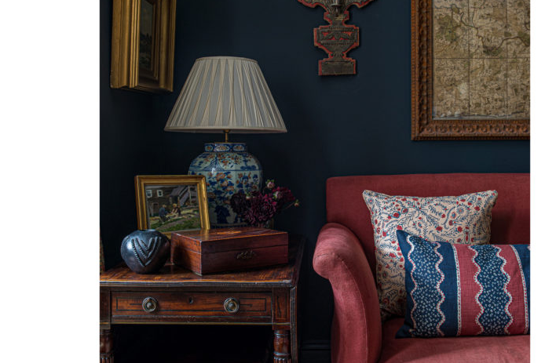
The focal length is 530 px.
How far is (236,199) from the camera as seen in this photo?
1.79 metres

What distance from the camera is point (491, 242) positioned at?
194cm

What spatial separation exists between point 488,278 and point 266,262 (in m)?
0.67

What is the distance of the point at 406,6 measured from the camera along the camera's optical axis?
2.22 metres

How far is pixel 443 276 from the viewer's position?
5.10 ft

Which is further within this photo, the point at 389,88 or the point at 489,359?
the point at 389,88

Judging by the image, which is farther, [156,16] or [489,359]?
[156,16]

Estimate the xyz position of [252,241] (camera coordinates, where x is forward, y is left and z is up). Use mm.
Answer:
(1547, 58, -177)

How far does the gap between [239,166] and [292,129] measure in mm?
486

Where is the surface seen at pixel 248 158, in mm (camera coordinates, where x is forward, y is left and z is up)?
(1912, 85, 82)

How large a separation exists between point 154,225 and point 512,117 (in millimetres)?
1514

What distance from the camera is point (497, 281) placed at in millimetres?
1537

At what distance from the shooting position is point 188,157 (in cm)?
233

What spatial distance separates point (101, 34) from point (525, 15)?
5.45 ft

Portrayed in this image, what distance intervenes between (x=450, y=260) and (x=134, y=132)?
1279 millimetres

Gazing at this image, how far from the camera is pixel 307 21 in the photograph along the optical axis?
88.7 inches

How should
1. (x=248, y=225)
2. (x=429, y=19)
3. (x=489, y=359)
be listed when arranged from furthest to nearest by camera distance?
1. (x=429, y=19)
2. (x=248, y=225)
3. (x=489, y=359)

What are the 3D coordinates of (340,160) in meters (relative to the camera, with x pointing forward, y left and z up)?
(2.27, -0.29, 0.09)

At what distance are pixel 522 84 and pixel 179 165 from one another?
1500mm

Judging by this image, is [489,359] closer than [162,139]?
Yes

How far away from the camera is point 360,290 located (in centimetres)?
140

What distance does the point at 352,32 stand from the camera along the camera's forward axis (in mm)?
2210

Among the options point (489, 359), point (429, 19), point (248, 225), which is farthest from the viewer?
point (429, 19)
